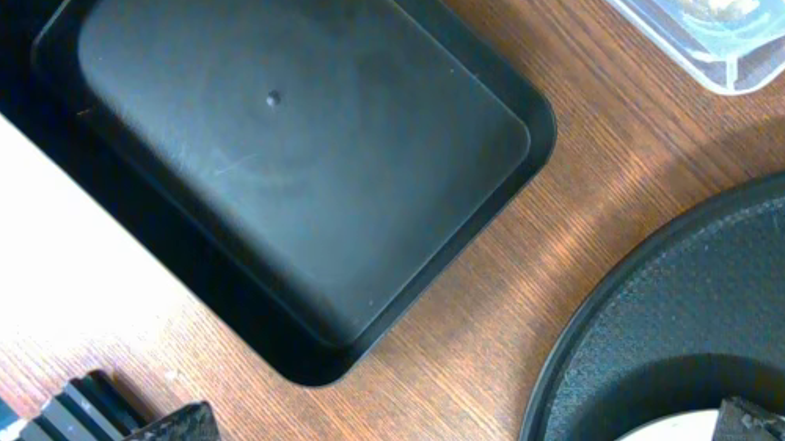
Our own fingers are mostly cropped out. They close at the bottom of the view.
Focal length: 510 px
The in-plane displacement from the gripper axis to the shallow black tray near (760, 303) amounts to 156 mm right and 75 mm down.
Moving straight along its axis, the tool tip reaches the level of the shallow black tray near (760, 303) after 161 mm.
